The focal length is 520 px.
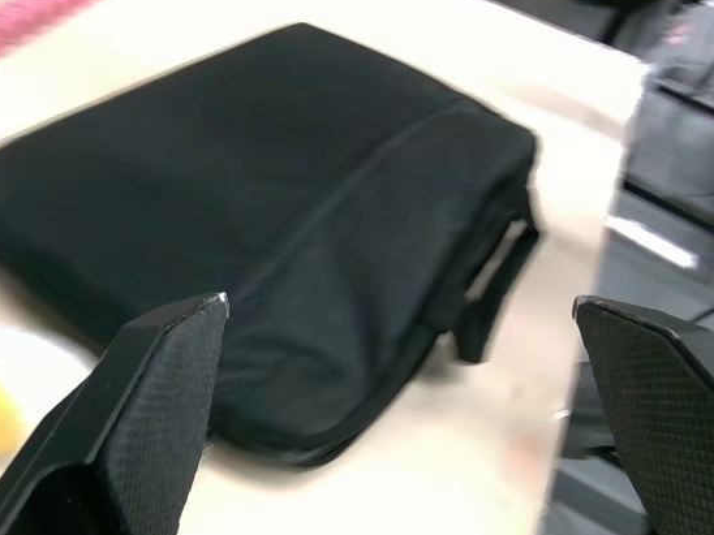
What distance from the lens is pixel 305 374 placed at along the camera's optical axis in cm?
24.1

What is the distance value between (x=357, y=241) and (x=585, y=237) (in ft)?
0.683

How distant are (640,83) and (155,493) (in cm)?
73.4

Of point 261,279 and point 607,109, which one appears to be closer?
point 261,279

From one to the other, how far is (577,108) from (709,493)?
22.52 inches

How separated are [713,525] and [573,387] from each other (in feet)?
0.849

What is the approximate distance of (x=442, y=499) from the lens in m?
0.249

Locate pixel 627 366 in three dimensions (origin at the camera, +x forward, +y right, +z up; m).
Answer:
(0.086, 0.045, -0.017)

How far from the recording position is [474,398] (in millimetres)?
291

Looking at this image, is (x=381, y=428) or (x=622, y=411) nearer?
(x=622, y=411)

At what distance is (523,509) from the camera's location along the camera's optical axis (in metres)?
0.253

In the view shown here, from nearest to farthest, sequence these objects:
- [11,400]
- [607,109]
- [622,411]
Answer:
[622,411] → [11,400] → [607,109]

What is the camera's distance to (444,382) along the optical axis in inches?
11.62

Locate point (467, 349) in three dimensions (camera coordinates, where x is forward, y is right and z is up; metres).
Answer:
(0.301, 0.064, -0.048)

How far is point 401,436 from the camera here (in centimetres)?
26.8

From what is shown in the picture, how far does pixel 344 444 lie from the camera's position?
0.238 meters

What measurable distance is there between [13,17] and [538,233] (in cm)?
50.4

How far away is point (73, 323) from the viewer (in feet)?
0.843

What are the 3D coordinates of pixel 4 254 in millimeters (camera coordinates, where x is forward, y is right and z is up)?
(270, -189, 7)

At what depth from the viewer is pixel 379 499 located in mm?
244

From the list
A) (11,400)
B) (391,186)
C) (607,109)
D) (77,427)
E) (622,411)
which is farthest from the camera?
(607,109)

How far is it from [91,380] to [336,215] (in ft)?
0.830
